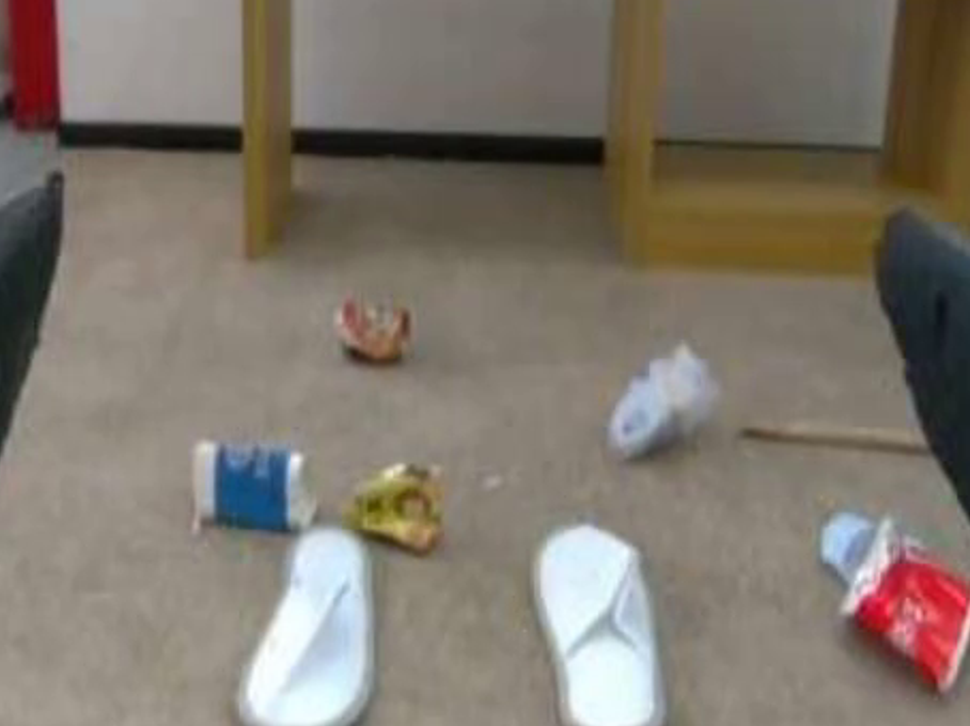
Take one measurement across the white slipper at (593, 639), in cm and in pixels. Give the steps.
Actual span ≈ 9.4 cm
Edges: (551, 648), (654, 628)
Apparent span = √((654 - 551)² + (648 - 628)²) = 105 px
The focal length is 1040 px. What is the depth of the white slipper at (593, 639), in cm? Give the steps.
Depth = focal length · actual span / apparent span = 1040 · 9.4 / 105 = 93.1 cm
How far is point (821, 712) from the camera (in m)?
0.834
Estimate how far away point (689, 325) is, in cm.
150.9
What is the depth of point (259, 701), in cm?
79.7
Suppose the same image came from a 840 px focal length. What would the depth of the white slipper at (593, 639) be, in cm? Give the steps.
Depth = focal length · actual span / apparent span = 840 · 9.4 / 105 = 75.2 cm
